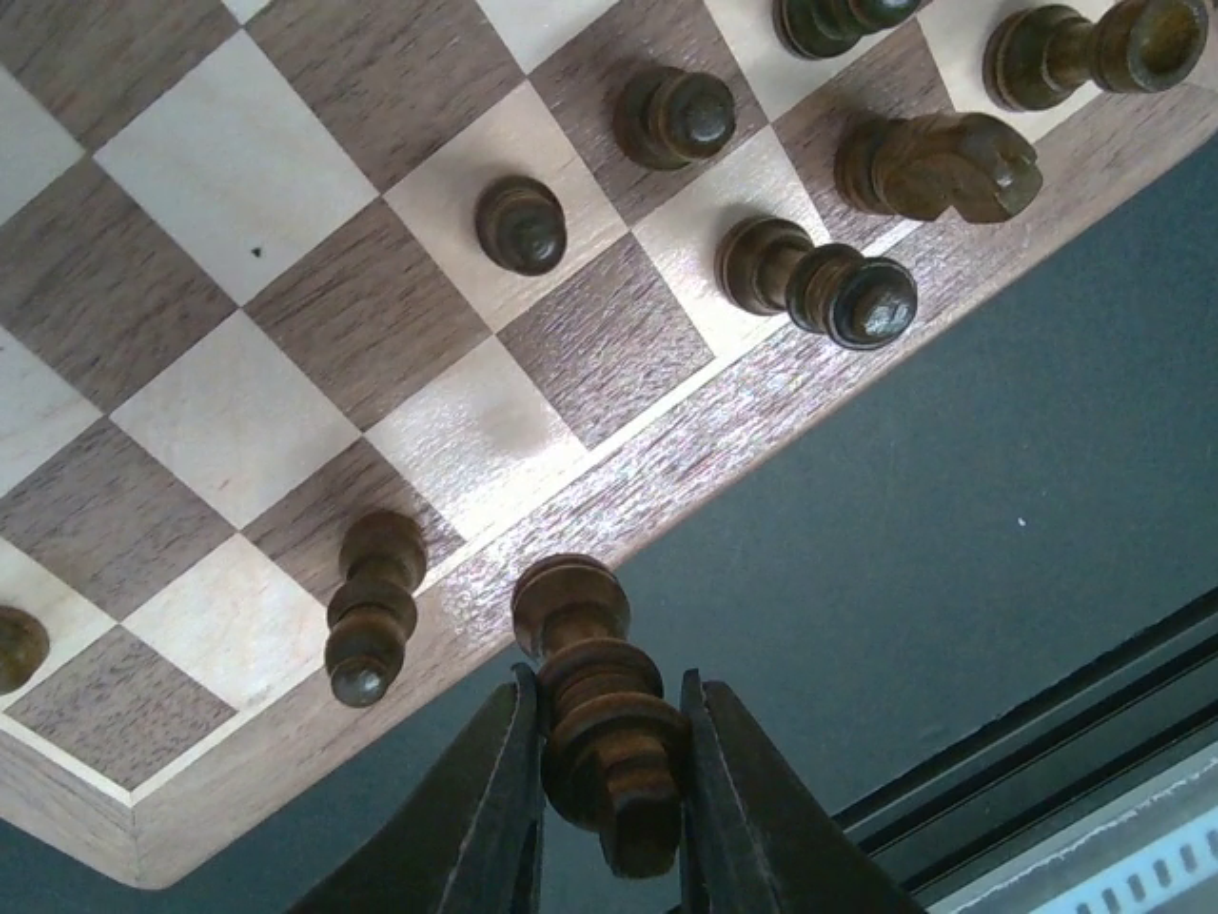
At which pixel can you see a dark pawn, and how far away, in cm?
[372, 610], 12.0 centimetres

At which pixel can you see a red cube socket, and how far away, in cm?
Can't see any red cube socket

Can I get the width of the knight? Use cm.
1.5

